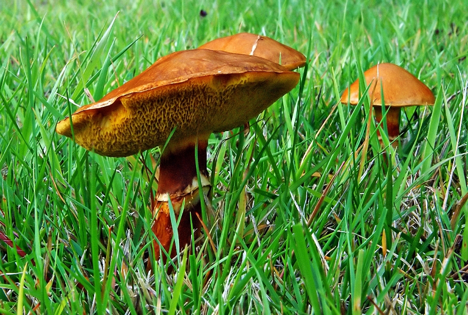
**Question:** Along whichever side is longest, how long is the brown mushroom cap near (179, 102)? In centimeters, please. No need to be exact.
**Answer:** ~10 centimeters.

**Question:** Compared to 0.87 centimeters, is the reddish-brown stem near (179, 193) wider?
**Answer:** Yes.

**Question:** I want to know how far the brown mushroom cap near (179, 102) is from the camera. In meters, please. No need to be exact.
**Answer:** ~0.27 meters.

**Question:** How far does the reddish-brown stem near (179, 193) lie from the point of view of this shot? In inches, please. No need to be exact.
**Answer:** ~12 inches.

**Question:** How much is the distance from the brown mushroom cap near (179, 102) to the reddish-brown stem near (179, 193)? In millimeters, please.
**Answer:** ~57 millimeters.

